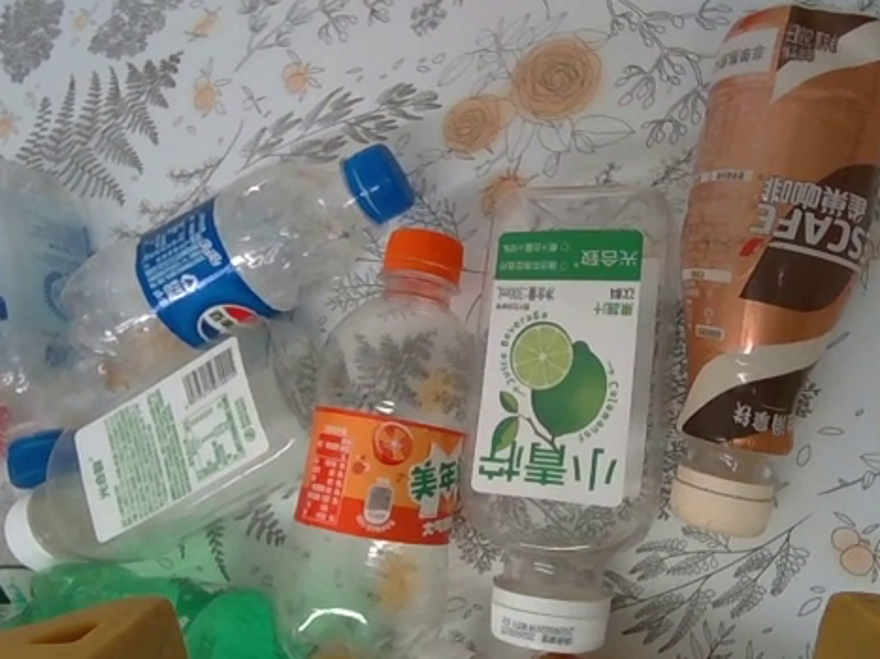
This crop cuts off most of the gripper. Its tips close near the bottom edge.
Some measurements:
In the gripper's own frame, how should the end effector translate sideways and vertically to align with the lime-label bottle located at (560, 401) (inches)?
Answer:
To line the gripper up with the lime-label bottle located at (560, 401) in its own frame, it should move 0.8 inches right and 2.0 inches down.
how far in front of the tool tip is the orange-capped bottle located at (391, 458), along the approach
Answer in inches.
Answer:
About 5.7 inches along the axis.
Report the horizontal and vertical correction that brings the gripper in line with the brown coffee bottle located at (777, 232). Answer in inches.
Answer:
It needs 3.3 inches right and 0.4 inches up.
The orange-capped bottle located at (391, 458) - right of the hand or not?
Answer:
No
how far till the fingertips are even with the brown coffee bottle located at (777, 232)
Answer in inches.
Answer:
Around 5.7 inches to go.
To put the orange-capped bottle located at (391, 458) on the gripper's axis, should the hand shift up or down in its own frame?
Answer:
To aim directly at the orange-capped bottle located at (391, 458), the end effector must shift, in its own frame, down.
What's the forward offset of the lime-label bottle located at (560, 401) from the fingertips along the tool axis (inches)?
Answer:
Still 5.8 inches.
